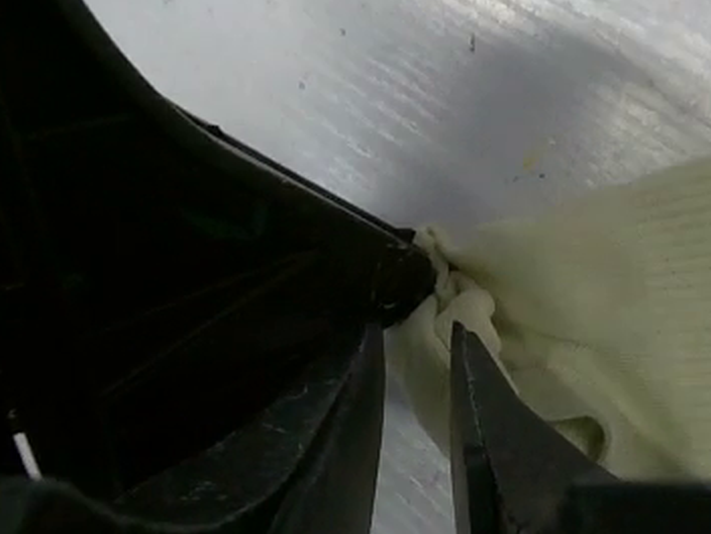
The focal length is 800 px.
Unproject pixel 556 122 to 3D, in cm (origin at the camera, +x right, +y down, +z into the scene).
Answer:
(4.5, -3.2, 17.3)

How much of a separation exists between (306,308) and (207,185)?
0.035m

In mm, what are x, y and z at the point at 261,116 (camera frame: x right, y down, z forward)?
(-24, -40, 212)

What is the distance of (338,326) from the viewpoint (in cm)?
16.1

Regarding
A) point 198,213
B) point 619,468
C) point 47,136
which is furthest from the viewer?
point 619,468

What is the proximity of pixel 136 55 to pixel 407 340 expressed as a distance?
12.3cm

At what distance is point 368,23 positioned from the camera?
19.7 cm

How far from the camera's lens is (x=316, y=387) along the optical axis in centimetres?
11.4

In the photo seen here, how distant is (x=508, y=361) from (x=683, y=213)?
0.048m

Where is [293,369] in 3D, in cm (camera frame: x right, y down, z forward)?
(-1.2, 2.0, 15.5)

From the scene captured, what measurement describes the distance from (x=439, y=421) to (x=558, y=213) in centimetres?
5.2

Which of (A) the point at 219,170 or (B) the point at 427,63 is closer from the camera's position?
(A) the point at 219,170

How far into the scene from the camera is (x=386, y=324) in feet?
0.558

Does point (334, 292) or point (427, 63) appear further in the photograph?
point (427, 63)

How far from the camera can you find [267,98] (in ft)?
0.695

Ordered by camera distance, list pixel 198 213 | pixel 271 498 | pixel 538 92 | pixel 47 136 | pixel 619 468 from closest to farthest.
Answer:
pixel 271 498, pixel 47 136, pixel 198 213, pixel 619 468, pixel 538 92

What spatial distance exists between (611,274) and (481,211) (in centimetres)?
3.6

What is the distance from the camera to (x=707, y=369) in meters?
0.148

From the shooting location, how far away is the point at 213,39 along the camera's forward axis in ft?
0.726

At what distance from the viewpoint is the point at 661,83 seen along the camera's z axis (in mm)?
161

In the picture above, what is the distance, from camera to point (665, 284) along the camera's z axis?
153 mm

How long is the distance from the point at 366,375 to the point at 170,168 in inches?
1.85

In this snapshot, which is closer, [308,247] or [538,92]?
[308,247]
